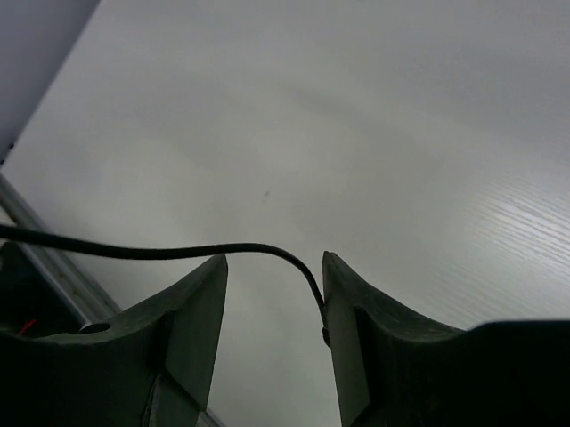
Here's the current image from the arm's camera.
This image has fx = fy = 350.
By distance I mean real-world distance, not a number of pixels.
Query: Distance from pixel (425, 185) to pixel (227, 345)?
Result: 0.220 m
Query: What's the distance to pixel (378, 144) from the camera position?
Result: 0.305 m
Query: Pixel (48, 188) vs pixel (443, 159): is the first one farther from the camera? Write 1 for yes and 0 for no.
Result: 1
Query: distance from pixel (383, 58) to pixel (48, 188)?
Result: 0.461 m
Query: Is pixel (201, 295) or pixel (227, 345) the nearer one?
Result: pixel (201, 295)
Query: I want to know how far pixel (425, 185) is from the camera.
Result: 0.281 m
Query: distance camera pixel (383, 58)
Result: 0.322 m
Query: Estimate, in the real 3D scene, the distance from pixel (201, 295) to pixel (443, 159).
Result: 0.241 m
